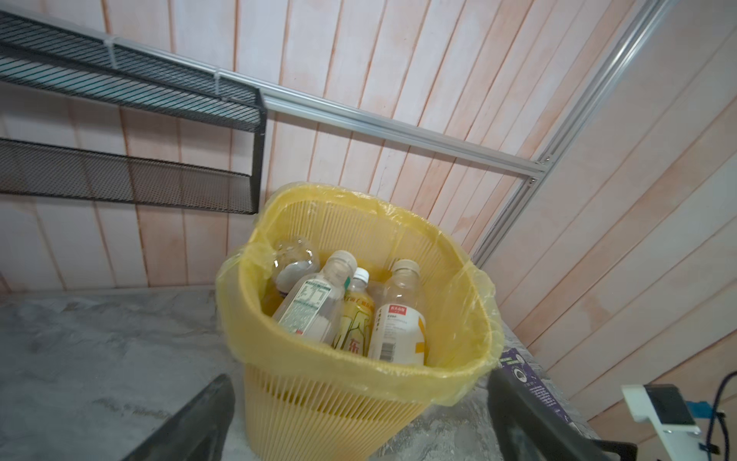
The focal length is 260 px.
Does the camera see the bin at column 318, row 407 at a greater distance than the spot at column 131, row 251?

no

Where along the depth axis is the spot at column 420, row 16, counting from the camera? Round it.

approximately 43 centimeters

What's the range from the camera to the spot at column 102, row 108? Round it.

approximately 36 centimeters

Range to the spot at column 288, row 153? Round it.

approximately 48 centimeters

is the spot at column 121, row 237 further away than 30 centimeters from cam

yes

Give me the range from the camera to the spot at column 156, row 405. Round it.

approximately 37 centimeters

